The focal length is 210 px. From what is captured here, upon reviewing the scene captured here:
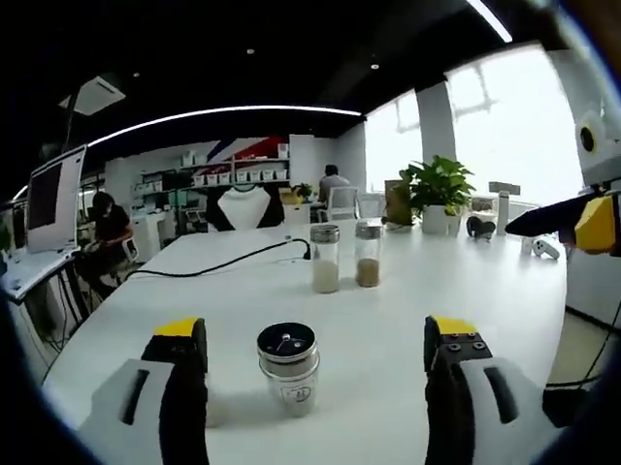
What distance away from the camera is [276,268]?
50.2cm

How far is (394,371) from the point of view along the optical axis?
0.571ft

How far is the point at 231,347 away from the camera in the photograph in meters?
0.217

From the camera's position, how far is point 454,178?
712 millimetres

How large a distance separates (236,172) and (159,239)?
253.2cm

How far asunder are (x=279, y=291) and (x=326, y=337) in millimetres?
162

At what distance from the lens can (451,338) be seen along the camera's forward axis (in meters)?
0.066

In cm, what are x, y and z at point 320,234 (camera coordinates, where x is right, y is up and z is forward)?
(0.6, -0.8, 35.1)

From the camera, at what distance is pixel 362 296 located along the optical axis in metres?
0.352

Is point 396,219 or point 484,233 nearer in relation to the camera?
point 484,233

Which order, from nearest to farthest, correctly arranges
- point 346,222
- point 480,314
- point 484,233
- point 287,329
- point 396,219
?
1. point 287,329
2. point 480,314
3. point 484,233
4. point 396,219
5. point 346,222

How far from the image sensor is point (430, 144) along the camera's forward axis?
7.986 ft

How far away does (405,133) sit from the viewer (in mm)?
2968

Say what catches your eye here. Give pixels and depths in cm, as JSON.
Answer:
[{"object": "white table", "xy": [437, 281], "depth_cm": 38.3}]

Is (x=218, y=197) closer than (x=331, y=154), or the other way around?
(x=218, y=197)

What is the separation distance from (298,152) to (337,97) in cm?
195.9

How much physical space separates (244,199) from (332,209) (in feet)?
5.685

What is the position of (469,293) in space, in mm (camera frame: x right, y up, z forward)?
(303, -125, 310)
